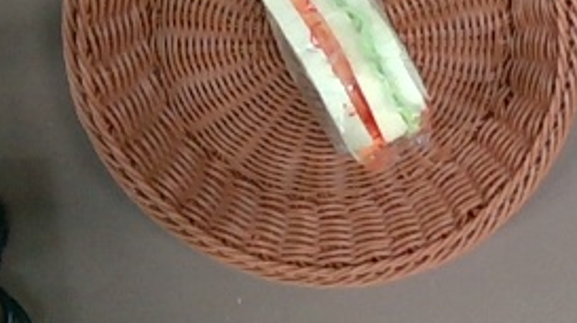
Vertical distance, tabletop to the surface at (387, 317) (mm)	0
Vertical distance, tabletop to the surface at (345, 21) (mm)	87
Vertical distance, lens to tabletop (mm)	503
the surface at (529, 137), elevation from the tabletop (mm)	46
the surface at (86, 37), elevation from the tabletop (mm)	54
